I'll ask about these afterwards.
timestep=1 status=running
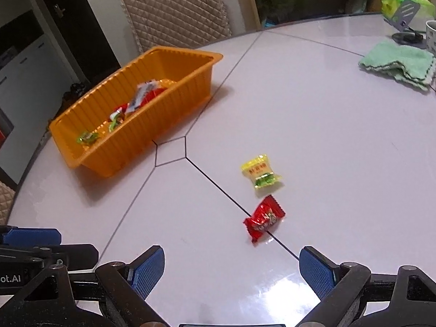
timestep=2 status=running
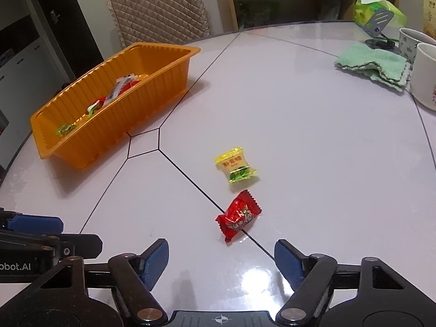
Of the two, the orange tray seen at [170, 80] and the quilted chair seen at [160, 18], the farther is the quilted chair.
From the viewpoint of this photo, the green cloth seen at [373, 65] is 11.7 inches away.
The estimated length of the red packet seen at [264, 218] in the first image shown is 1.5 inches.
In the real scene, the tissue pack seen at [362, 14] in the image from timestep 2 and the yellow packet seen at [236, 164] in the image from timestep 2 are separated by 22.6 inches, point to point.
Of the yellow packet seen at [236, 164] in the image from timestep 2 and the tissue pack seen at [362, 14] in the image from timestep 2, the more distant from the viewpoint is the tissue pack.
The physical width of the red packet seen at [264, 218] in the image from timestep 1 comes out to 0.8 inches.
